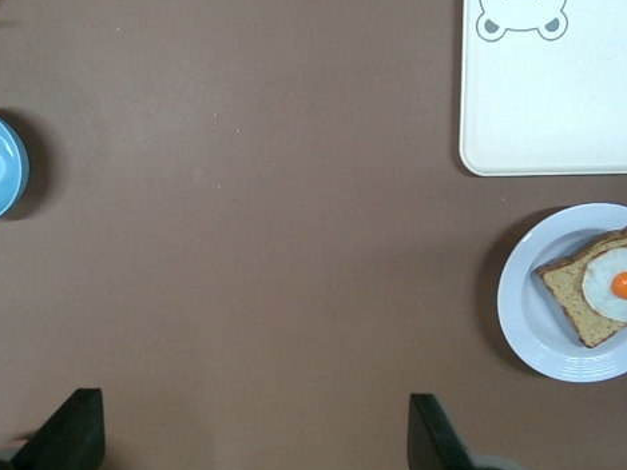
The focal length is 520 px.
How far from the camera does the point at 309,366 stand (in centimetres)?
66.6

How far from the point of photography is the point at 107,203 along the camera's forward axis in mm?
622

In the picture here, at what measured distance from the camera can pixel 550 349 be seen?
0.65 m

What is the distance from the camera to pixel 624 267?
0.57 metres

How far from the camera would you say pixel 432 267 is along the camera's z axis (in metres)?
0.65

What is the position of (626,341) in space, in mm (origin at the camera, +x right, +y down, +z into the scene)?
(381, 129, 647)

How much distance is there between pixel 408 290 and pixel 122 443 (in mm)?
427

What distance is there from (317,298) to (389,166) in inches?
7.29

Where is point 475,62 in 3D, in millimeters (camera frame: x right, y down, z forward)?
(187, -201, 603)

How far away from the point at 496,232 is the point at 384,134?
184 millimetres

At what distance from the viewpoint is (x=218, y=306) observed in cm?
64.9

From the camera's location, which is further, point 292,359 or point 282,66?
point 292,359

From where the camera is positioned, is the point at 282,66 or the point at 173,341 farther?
the point at 173,341

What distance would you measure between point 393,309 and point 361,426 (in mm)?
164

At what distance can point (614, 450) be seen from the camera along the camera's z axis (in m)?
0.70

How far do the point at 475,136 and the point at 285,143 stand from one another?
0.23 metres

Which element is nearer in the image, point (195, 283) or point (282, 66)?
point (282, 66)

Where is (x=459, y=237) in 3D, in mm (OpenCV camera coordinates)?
(178, 2, 642)

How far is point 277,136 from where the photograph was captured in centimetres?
61.4

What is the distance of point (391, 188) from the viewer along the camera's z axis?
629 millimetres

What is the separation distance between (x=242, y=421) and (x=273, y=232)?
254 mm
